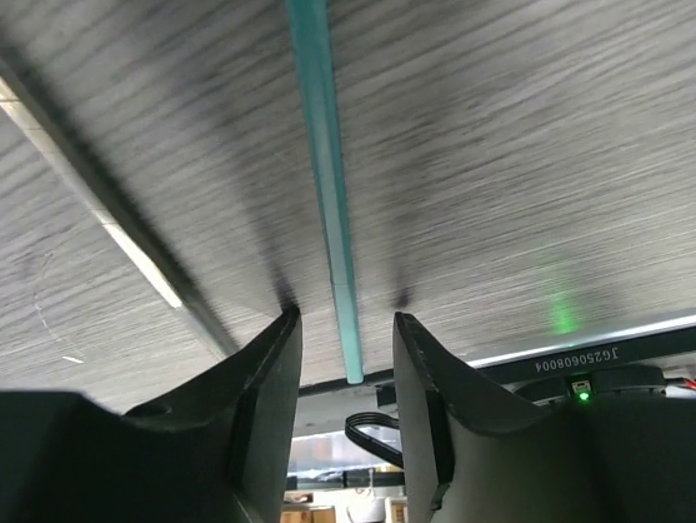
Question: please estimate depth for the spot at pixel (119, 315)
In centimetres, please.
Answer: 13.9 centimetres

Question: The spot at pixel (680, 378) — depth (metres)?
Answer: 0.233 metres

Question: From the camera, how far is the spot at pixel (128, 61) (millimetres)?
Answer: 62 millimetres

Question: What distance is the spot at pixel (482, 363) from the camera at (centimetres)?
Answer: 22.3 centimetres

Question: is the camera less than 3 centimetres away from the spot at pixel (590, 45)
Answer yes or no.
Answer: No

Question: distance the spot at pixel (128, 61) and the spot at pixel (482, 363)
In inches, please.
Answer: 7.8 inches

